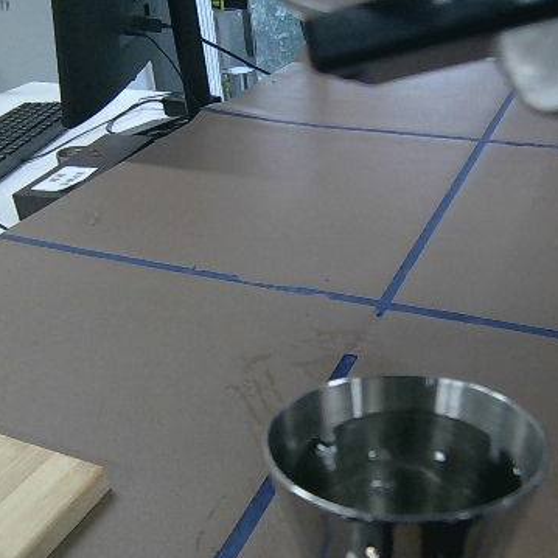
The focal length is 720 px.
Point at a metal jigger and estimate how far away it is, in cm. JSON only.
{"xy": [408, 476], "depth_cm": 13.6}
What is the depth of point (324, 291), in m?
0.60
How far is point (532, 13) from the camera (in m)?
0.15
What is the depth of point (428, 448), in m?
0.14
